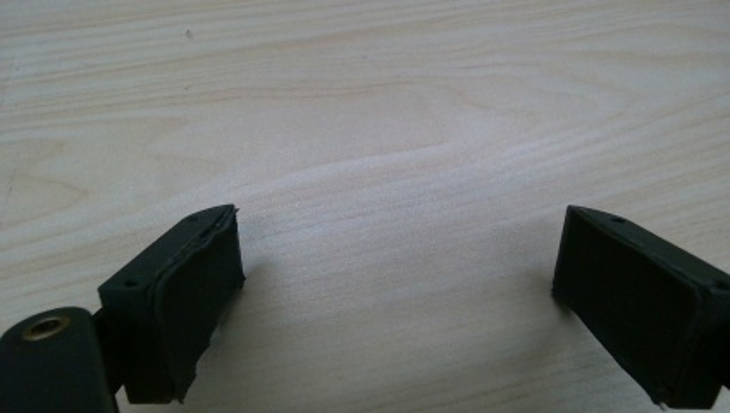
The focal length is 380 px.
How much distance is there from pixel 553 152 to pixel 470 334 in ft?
0.223

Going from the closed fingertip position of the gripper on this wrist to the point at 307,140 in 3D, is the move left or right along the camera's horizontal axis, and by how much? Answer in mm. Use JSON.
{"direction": "left", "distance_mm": 29}

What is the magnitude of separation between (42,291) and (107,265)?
1.8 centimetres

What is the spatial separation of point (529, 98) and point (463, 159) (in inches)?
1.48

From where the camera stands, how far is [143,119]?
130 mm

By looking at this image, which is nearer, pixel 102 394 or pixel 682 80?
pixel 102 394

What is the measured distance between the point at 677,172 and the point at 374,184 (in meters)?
0.100

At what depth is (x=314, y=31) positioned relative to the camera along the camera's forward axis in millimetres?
149

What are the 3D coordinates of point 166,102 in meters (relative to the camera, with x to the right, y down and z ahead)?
(-0.071, -0.038, 0.133)

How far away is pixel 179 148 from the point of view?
0.409 ft

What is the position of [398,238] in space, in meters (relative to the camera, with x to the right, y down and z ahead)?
(0.010, 0.009, 0.111)

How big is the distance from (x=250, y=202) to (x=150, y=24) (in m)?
0.095

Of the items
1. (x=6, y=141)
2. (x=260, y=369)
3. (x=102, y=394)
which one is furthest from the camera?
(x=6, y=141)

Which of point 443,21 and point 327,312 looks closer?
point 327,312

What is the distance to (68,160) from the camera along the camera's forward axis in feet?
0.400

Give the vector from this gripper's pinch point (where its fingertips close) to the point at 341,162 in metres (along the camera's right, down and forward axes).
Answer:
(-0.017, -0.022, 0.009)

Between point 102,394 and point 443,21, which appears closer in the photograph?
point 102,394

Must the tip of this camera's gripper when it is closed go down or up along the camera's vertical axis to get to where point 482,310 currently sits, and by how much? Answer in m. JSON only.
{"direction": "down", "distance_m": 0.021}

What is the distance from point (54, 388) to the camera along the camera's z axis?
0.157ft

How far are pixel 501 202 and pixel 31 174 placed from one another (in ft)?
0.493

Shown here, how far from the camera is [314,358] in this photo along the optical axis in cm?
9.7

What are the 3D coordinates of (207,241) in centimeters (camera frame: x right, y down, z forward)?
(-3.2, 0.7, 7.6)

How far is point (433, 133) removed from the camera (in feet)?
0.419

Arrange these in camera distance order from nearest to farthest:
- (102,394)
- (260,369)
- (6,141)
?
(102,394) → (260,369) → (6,141)

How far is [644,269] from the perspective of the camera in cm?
6.2

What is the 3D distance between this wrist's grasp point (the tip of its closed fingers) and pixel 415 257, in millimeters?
10

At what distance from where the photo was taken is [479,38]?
0.149 meters
